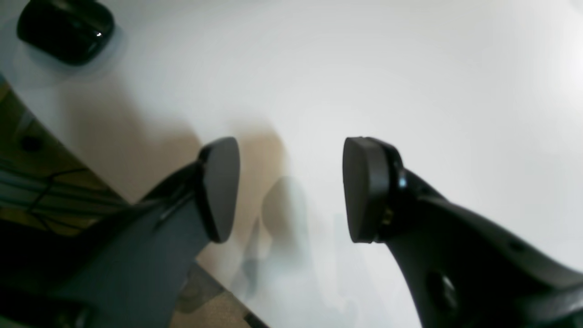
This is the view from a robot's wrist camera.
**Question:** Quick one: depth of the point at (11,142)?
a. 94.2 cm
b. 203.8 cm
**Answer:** a

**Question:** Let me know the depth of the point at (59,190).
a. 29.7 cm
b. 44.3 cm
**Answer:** b

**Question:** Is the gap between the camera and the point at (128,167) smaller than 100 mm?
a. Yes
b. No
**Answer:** b

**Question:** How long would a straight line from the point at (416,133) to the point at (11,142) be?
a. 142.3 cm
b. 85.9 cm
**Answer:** a

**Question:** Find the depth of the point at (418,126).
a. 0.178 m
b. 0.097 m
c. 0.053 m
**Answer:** a

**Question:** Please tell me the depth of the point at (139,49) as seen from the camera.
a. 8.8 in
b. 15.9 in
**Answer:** a

